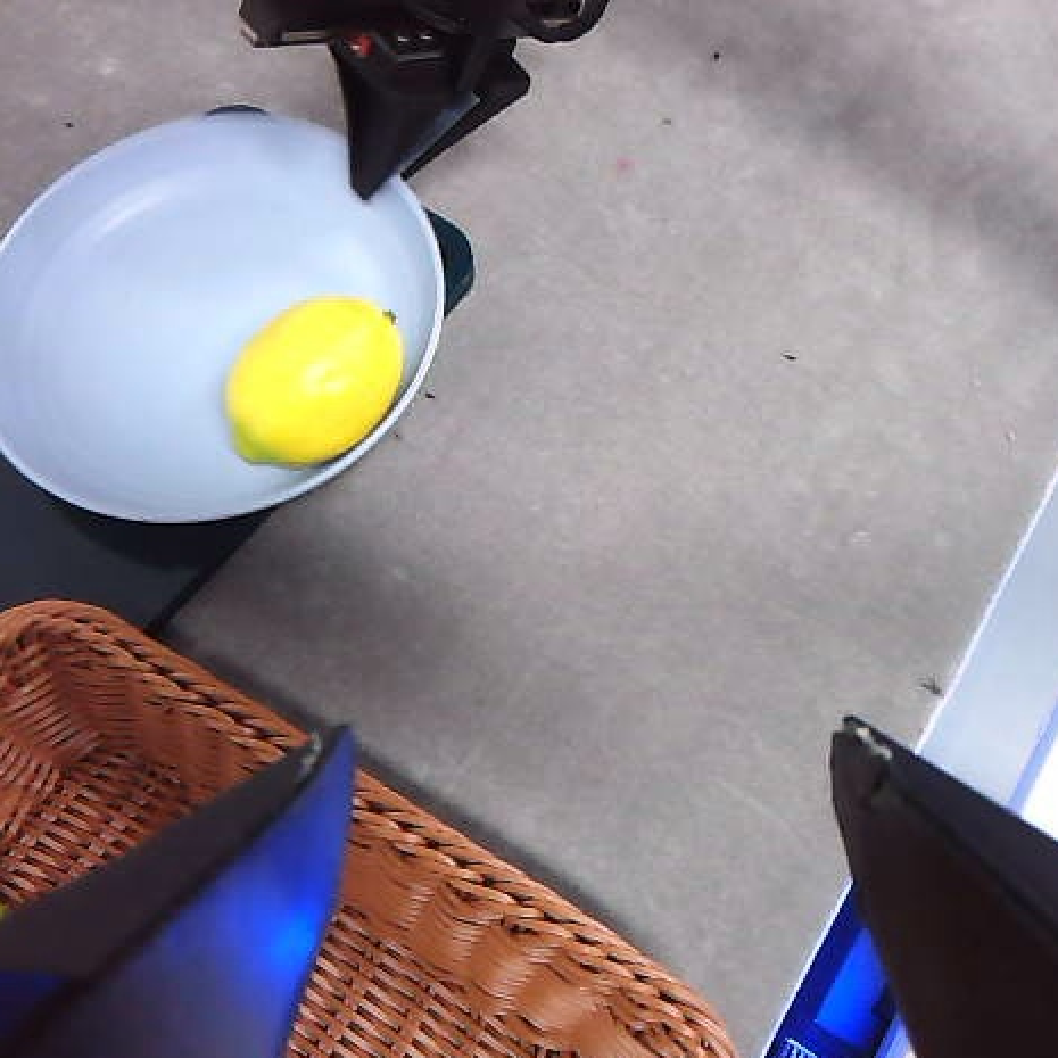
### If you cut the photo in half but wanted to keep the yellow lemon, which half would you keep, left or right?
left

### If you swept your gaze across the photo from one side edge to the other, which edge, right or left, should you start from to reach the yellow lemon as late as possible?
right

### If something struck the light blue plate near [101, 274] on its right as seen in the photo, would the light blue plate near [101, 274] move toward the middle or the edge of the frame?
the edge

